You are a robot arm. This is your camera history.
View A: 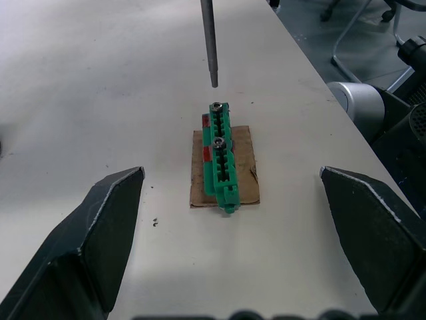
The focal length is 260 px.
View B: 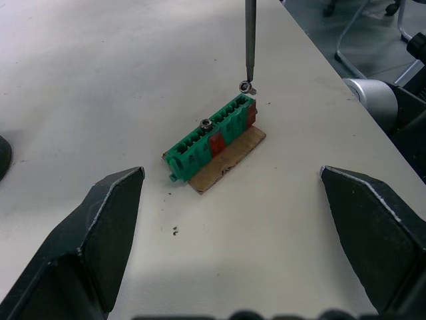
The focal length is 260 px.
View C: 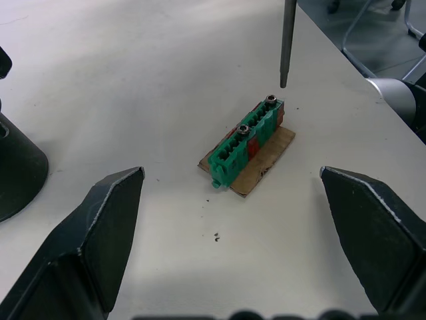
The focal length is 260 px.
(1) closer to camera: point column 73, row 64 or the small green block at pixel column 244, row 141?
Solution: small green block at pixel column 244, row 141
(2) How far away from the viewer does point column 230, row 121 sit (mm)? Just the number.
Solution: 140
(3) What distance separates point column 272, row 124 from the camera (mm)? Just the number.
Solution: 122
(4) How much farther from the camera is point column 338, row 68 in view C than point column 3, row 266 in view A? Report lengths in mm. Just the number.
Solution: 54
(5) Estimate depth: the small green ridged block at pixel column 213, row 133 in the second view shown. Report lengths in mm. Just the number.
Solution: 107
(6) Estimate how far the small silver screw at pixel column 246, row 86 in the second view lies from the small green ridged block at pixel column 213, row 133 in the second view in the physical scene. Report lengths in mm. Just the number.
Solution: 28
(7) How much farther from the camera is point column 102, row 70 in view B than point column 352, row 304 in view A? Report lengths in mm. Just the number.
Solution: 91
